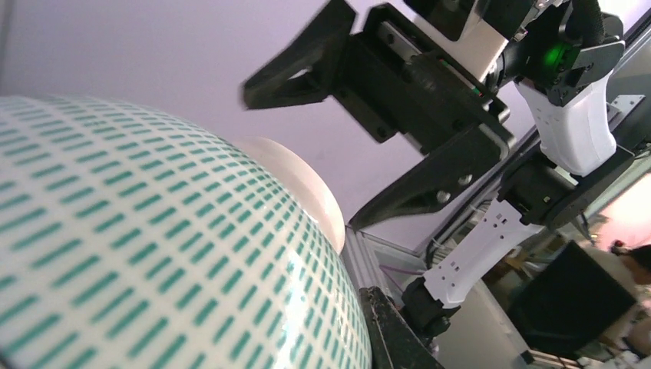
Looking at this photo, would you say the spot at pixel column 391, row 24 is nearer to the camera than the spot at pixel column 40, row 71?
Yes
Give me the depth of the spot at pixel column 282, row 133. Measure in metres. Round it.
About 0.69 m
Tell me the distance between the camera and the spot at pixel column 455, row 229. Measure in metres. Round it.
About 0.94 m
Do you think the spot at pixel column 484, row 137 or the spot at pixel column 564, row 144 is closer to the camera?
The spot at pixel column 484, row 137
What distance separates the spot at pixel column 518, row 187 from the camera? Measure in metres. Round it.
About 0.47 m
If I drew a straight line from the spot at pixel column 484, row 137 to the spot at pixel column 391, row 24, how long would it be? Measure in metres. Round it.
About 0.09 m
